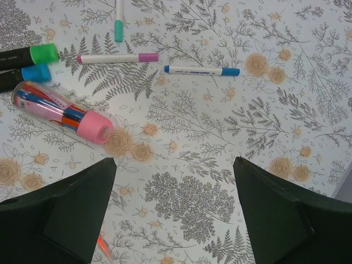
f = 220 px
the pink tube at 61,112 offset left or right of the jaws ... left by 16 cm
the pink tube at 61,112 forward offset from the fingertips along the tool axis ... 13 cm
